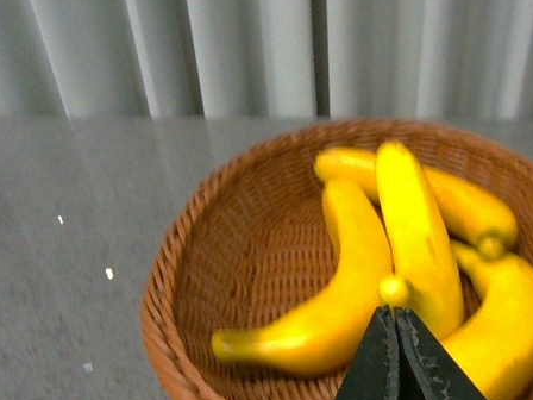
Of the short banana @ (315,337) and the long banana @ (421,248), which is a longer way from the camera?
long banana
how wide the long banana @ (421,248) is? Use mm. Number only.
36
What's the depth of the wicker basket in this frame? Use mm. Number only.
348
